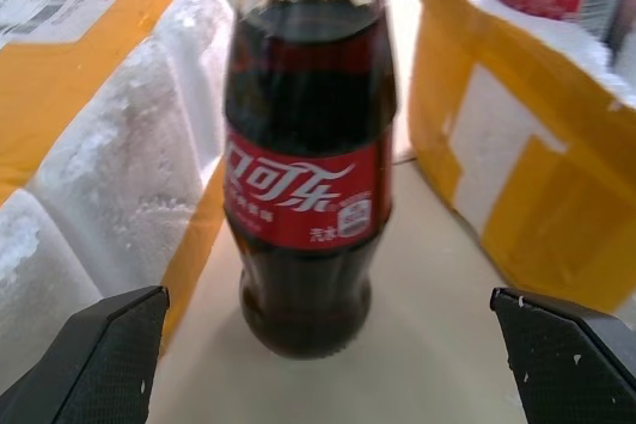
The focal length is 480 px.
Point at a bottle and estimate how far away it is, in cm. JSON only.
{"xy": [310, 97], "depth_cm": 11.2}
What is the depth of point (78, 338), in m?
0.072
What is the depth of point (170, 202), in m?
0.180
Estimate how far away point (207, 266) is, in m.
0.229
